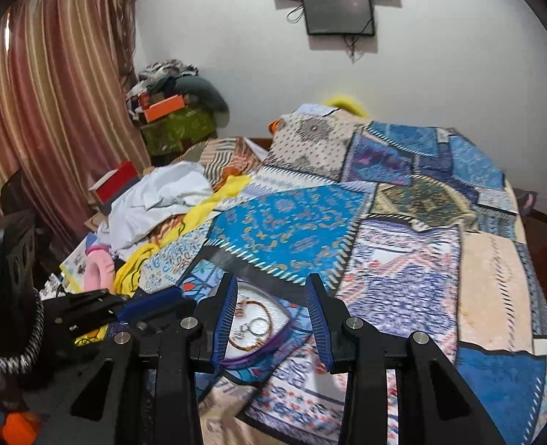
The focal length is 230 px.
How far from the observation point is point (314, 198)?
0.424 m

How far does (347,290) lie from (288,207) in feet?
0.590

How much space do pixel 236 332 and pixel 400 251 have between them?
24.0 centimetres

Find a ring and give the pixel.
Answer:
[259,325]

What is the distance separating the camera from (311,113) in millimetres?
651

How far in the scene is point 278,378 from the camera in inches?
6.56

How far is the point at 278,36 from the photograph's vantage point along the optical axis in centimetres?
108.4

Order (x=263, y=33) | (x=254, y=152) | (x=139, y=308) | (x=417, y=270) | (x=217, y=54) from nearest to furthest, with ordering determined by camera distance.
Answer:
(x=139, y=308), (x=417, y=270), (x=254, y=152), (x=263, y=33), (x=217, y=54)

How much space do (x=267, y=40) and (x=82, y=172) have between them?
1609mm

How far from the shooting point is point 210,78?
4.792 ft

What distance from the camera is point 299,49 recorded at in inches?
43.75

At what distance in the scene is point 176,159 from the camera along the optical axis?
44.70 inches

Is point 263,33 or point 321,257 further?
point 263,33

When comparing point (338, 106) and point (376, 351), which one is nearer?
point (376, 351)

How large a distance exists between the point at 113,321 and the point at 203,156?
1.065 m

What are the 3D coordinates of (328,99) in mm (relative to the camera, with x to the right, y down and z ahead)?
(359, -798, 1282)

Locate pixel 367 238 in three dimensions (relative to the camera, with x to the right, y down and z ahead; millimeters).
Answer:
(138, 23, 313)

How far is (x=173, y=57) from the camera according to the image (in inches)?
55.28

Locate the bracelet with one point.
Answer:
(252, 303)

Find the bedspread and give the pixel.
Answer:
(404, 257)
